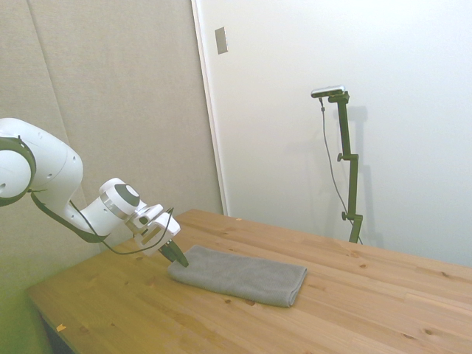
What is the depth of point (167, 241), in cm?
88.3
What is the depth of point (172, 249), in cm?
88.8
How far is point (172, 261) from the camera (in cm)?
91.8
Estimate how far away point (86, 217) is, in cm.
76.3
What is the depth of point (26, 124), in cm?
53.0
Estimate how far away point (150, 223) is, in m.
0.85
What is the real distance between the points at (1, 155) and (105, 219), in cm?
38.7
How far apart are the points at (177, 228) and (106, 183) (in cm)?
25.0
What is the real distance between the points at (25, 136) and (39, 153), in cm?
3.6
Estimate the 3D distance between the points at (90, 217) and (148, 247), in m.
0.23
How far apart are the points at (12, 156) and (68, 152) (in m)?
0.17
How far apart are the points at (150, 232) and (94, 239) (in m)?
0.17
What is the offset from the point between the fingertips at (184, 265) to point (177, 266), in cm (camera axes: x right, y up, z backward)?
-2.1, -0.5, -0.1
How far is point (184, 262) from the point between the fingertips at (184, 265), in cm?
2.6
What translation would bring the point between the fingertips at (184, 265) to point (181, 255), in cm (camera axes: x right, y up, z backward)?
-0.5, 3.6, 2.1
